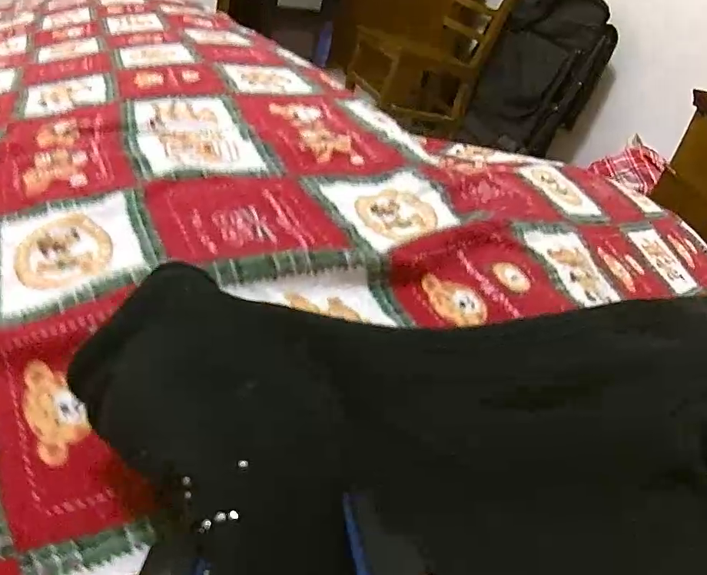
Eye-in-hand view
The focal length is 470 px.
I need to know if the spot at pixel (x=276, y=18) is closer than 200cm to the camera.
Nope.
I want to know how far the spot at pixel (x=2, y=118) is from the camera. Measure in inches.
12.1in.
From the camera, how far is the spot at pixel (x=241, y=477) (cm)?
10.5cm.
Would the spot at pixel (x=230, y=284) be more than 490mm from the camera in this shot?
Nope.
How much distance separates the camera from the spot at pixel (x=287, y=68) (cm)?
50.2cm.
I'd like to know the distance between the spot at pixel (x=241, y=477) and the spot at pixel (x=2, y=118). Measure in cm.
39.3cm.
